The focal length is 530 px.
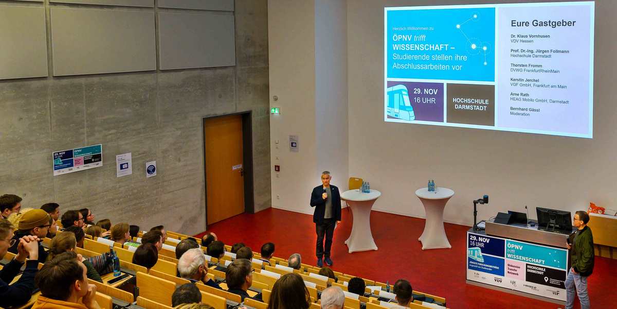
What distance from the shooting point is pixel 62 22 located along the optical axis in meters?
7.41

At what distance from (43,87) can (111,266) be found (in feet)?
11.7

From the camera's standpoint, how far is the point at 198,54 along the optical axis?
955cm

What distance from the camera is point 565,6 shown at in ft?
28.2

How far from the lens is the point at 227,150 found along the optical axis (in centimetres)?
1069

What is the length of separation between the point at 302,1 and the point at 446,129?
150 inches

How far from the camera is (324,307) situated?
357cm

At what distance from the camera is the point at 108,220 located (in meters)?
6.79

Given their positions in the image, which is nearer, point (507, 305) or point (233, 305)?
point (233, 305)

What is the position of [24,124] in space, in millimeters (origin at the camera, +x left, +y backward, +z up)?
(3812, -7094, 404)

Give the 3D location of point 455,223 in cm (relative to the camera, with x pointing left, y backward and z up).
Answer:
(-287, -1034, -134)

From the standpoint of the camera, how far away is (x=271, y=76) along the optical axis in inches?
443

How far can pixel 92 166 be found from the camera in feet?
26.2

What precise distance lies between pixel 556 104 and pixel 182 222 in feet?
22.3

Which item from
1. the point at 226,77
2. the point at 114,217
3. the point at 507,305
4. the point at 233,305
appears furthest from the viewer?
the point at 226,77

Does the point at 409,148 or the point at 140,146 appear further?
the point at 409,148

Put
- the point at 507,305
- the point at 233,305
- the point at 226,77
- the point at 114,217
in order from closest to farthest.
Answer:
the point at 233,305 < the point at 507,305 < the point at 114,217 < the point at 226,77

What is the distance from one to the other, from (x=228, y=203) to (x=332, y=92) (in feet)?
10.3

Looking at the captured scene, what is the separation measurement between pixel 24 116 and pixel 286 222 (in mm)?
5247

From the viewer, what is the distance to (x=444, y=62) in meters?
9.89

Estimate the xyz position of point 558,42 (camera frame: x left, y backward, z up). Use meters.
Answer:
(-4.11, -8.71, 1.84)

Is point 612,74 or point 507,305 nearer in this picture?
point 507,305

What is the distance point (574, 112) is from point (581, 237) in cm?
331
